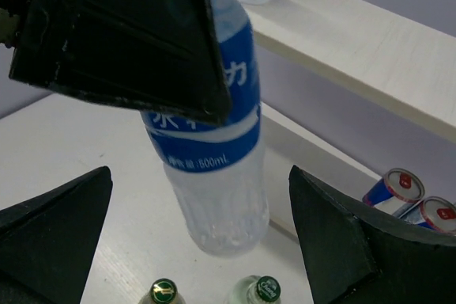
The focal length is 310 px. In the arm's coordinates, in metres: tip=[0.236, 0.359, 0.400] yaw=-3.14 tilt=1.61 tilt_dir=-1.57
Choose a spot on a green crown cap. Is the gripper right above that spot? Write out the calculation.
Green crown cap: pixel (267, 286)
Where the gripper would land: (198, 174)
Error right in the picture: about 0.094 m
Error up in the picture: about 0.020 m (measured in the arm's xy plane; from this camera angle, the point appears below the landing spot)
Picture right, in the arm's axes = (cos(yaw), sin(yaw)) = (cos(-3.14), sin(-3.14)) = (-1.000, -0.002)
Picture up, in the arm's axes = (-sin(yaw), cos(yaw)) = (0.002, -1.000)
Move = error right * picture right + error up * picture up = 0.094 * (-1.000, -0.002) + 0.020 * (0.002, -1.000) = (-0.094, -0.020) m
Target = tip + move = (0.236, 0.359) + (-0.094, -0.020) = (0.142, 0.339) m
Distance to move = sqrt((-0.094)^2 + (-0.020)^2) = 0.096 m
Lined up (within 0.02 m)? 0.096 >= 0.02, so no
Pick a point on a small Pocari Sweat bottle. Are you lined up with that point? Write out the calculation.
Small Pocari Sweat bottle: pixel (212, 165)
Where the gripper would land: (198, 174)
Error right in the picture: about 0.007 m
Error up in the picture: about 0.003 m
Picture right, in the arm's axes = (cos(yaw), sin(yaw)) = (cos(-3.14), sin(-3.14)) = (-1.000, -0.002)
Picture up, in the arm's axes = (-sin(yaw), cos(yaw)) = (0.002, -1.000)
Move = error right * picture right + error up * picture up = 0.007 * (-1.000, -0.002) + 0.003 * (0.002, -1.000) = (-0.007, -0.003) m
Target = tip + move = (0.236, 0.359) + (-0.007, -0.003) = (0.229, 0.356) m
Distance to move = sqrt((-0.007)^2 + (-0.003)^2) = 0.008 m
Lined up (within 0.02 m)? 0.008 < 0.02, so yes
